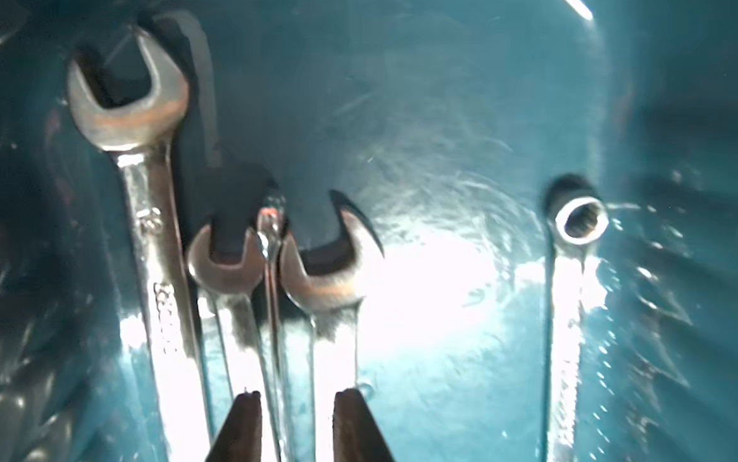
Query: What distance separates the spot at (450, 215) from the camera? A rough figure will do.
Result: 12 cm
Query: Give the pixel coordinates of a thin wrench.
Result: (273, 293)
